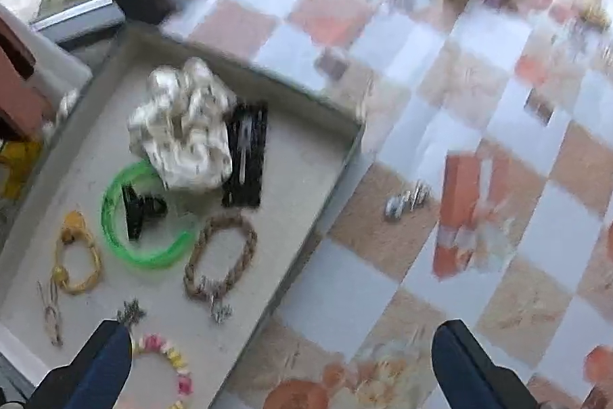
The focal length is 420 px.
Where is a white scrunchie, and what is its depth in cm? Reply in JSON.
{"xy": [180, 129], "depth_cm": 28.4}
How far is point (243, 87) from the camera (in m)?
0.307
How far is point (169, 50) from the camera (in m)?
0.310
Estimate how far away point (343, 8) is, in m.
0.326
